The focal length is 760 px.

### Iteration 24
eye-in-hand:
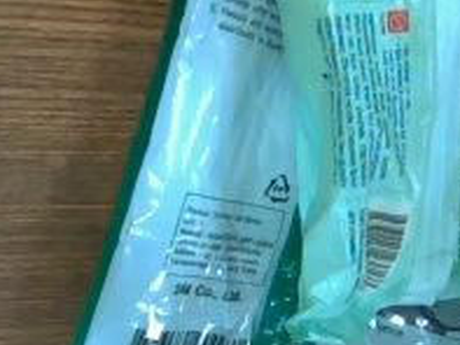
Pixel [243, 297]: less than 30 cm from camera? Yes

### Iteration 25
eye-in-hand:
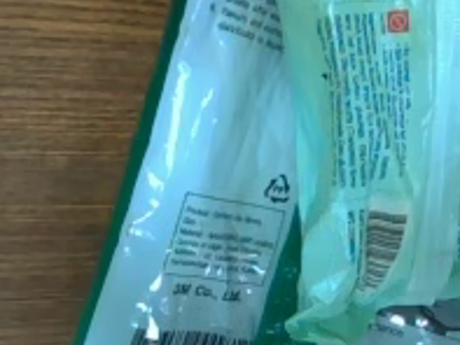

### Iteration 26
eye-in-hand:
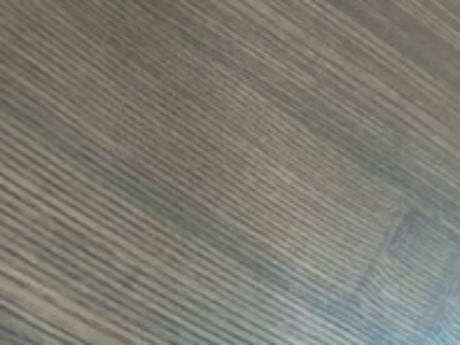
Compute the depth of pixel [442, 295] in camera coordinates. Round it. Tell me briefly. The depth of pixel [442, 295] is 29 cm.
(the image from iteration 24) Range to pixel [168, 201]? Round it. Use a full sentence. The distance between the camera and pixel [168, 201] comes out to 20 cm.
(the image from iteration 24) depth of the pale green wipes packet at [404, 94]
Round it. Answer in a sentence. Relative to the camera, the pale green wipes packet at [404, 94] sits at a depth of 18 cm.
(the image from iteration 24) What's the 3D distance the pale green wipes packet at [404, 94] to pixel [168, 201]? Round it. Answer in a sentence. As the crow flies, the pale green wipes packet at [404, 94] to pixel [168, 201] is 7 cm.
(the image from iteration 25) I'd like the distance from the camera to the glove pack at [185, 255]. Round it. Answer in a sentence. In camera coordinates, the glove pack at [185, 255] has a depth of 20 cm.
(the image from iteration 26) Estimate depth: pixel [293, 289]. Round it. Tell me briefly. Along the camera's viewing axis, pixel [293, 289] is 26 cm out.
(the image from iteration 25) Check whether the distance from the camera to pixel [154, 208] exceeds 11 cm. Yes
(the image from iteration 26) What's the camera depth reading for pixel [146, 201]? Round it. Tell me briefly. Pixel [146, 201] sits 24 cm from the camera.
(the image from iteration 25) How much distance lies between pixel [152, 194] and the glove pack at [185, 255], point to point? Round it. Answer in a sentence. The actual distance between pixel [152, 194] and the glove pack at [185, 255] is close to 2 cm.
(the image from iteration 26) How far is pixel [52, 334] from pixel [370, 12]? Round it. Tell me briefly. The 3D distance between pixel [52, 334] and pixel [370, 12] comes to 15 cm.
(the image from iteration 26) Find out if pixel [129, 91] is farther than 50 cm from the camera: No
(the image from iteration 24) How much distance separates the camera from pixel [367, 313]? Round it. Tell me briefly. Pixel [367, 313] lies at roughly 20 cm from the camera.
